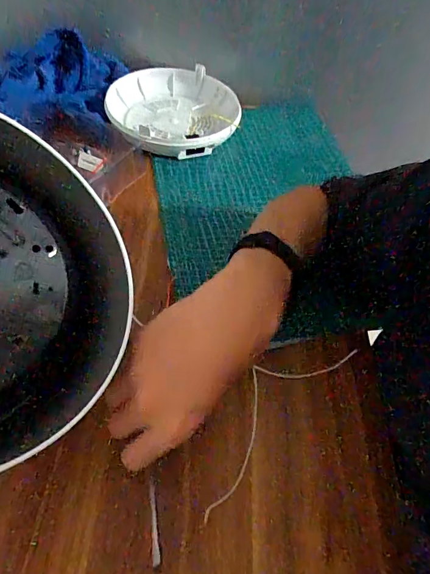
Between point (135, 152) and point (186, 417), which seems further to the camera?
point (135, 152)

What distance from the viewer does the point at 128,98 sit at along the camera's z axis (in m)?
0.650

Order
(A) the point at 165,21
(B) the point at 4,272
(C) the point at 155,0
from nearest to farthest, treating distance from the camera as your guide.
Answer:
(B) the point at 4,272 < (C) the point at 155,0 < (A) the point at 165,21

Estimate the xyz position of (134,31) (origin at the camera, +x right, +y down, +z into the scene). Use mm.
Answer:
(-135, -426, 649)

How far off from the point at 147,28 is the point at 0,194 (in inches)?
20.73

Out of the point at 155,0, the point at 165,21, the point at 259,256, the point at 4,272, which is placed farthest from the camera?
the point at 165,21

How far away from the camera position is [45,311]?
0.249m

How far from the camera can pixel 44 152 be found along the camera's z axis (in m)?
0.246

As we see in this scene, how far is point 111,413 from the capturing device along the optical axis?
292 mm

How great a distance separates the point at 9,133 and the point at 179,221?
0.885ft

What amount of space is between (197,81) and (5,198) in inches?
19.95

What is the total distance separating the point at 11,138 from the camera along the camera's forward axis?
0.237m

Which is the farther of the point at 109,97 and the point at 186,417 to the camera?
the point at 109,97

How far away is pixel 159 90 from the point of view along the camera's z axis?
2.177 feet

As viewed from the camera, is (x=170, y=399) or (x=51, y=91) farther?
(x=51, y=91)

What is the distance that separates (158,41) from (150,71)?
0.062 m

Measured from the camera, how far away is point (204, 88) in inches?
25.65

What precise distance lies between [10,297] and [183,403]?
0.425ft

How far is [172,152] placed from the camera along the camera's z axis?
1.863 feet

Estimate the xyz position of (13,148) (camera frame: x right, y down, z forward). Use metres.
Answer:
(-0.125, -0.085, 0.240)

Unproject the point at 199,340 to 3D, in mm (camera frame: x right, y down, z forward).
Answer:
(-11, 38, 271)

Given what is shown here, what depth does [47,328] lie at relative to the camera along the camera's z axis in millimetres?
247
